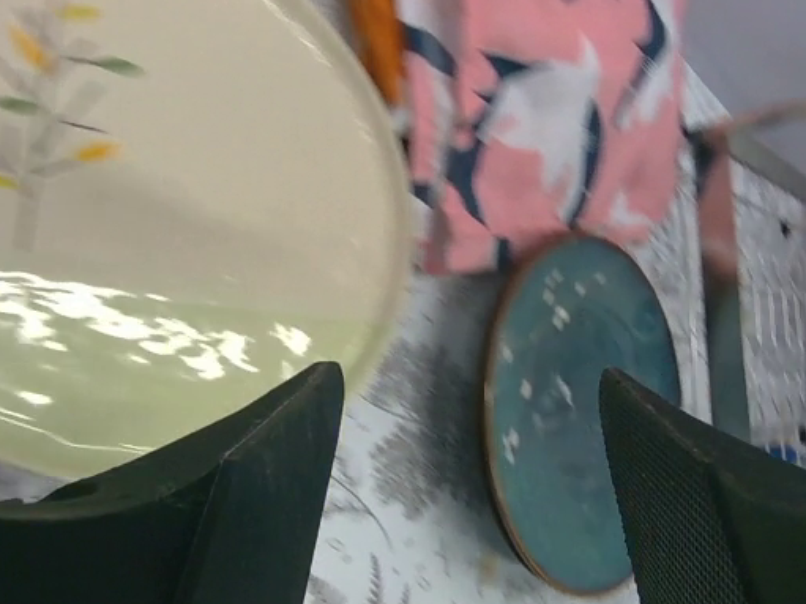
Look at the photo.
For the dark teal plate at (581,314) to come early in a sideways sweep across the picture, which side should the sweep start on, left or right?
Answer:
right
Would a person facing the camera need to reach to their right to get the dark teal plate at (581,314)?
Answer:
no
Which side of the image, left or right, is farther from the cream plate at (194,216)?
Answer:
right
Where should a robot be, right or left of the cream plate at (194,216), to pull it away from the side edge of the picture it's nearest?
Answer:
right
